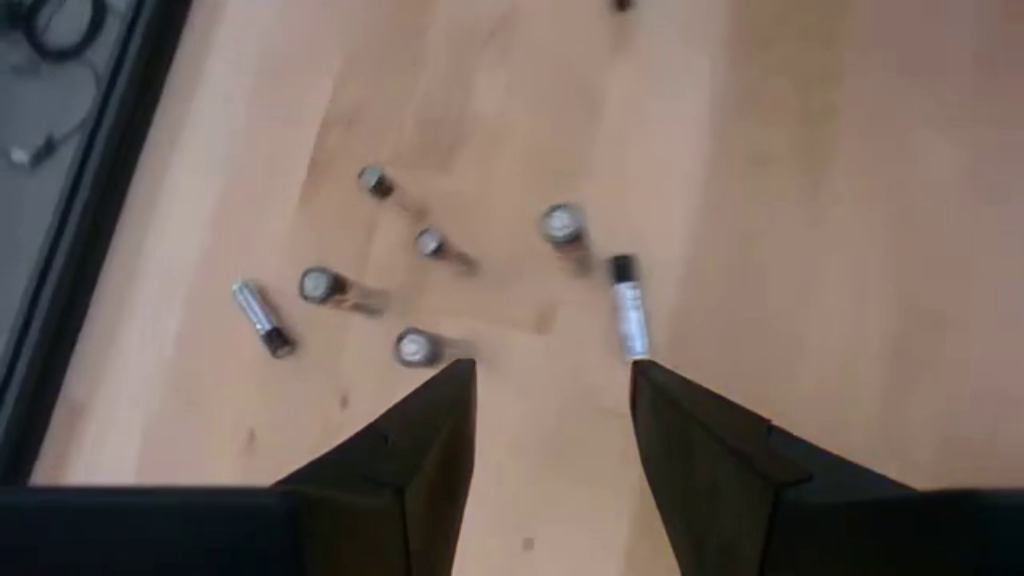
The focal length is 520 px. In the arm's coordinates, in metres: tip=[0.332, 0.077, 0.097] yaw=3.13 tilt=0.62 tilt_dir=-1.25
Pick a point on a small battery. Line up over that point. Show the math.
Small battery: pixel (279, 343)
Where the gripper would land: (602, 397)
Gap right in the picture ≈ -0.145 m
Gap up in the picture ≈ 0.026 m
Picture right, in the arm's axes = (cos(yaw), sin(yaw)) = (cos(3.13), sin(3.13)) = (-1.000, 0.012)
Picture up, in the arm's axes = (-sin(yaw), cos(yaw)) = (-0.012, -1.000)
Move = gap right × picture right + gap up × picture up = -0.145 × (-1.000, 0.012) + 0.026 × (-0.012, -1.000) = (0.145, -0.028) m
Target = tip + move = (0.332, 0.077) + (0.145, -0.028) = (0.477, 0.049) m
Distance to move = √(0.145² + (-0.028)²) = 0.148 m
Already lined up (within 0.02 m)? 0.148 ≥ 0.02, so no
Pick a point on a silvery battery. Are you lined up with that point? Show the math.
Silvery battery: pixel (624, 263)
Where the gripper would land: (602, 397)
Gap right in the picture ≈ 0.011 m
Gap up in the picture ≈ 0.052 m
Picture right, in the arm's axes = (cos(yaw), sin(yaw)) = (cos(3.13), sin(3.13)) = (-1.000, 0.012)
Picture up, in the arm's axes = (-sin(yaw), cos(yaw)) = (-0.012, -1.000)
Move = gap right × picture right + gap up × picture up = 0.011 × (-1.000, 0.012) + 0.052 × (-0.012, -1.000) = (-0.012, -0.052) m
Target = tip + move = (0.332, 0.077) + (-0.012, -0.052) = (0.320, 0.025) m
Distance to move = √((-0.012)² + (-0.052)²) = 0.053 m
Lined up (within 0.02 m)? 0.053 ≥ 0.02, so no
